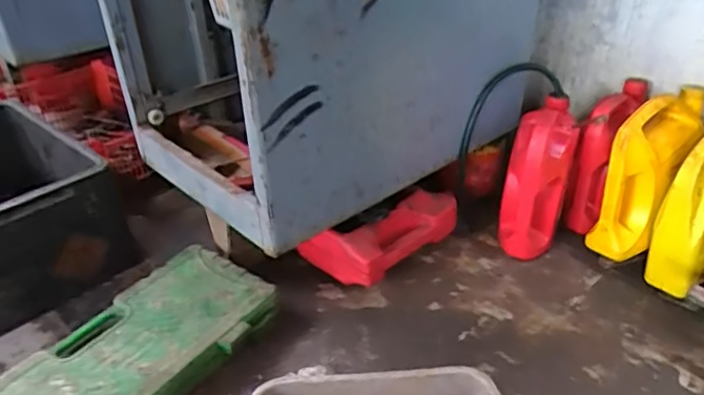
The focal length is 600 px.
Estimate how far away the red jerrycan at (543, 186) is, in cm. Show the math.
Opposite edges: (556, 96), (517, 259)
Real size ≈ 32.2 cm
Size in pixels = √((556 - 517)² + (259 - 96)²) = 168 px
Distance from the camera = focal length · real size / size in pixels = 600 · 32.2 / 168 = 115.0 cm
